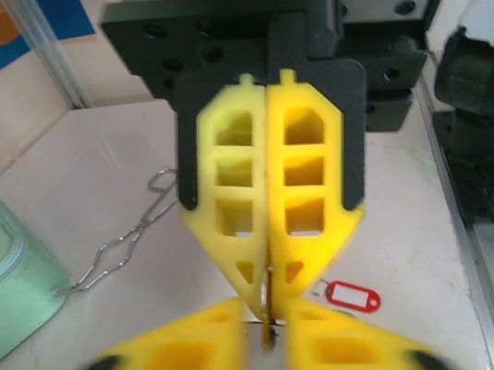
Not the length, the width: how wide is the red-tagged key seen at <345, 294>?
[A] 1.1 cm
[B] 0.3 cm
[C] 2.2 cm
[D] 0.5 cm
[C]
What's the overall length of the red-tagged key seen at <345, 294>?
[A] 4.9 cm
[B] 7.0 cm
[A]
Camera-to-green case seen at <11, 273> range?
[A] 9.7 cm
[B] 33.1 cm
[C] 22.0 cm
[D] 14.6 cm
[B]
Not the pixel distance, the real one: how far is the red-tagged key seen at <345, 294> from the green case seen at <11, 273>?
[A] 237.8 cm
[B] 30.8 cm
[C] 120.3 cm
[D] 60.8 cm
[B]
